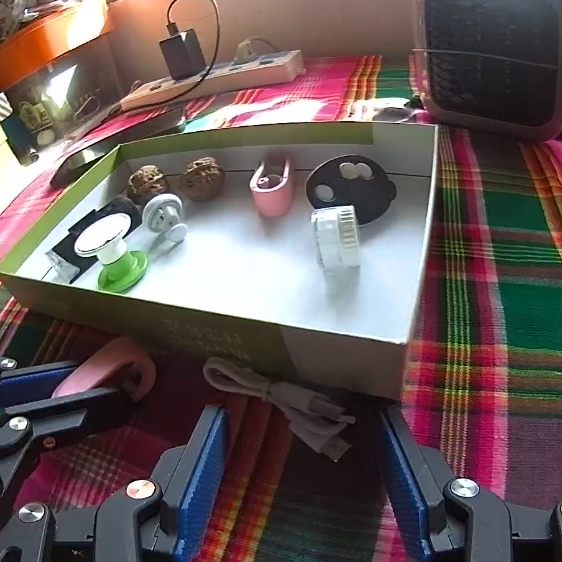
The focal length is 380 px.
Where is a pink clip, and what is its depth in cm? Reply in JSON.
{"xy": [271, 186], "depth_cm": 21.3}
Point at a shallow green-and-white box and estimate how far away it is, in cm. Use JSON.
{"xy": [244, 290], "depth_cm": 17.7}
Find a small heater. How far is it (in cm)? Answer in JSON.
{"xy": [492, 26], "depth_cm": 17.0}
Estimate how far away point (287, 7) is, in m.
0.427
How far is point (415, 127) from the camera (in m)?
0.186
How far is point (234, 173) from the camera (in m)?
0.250
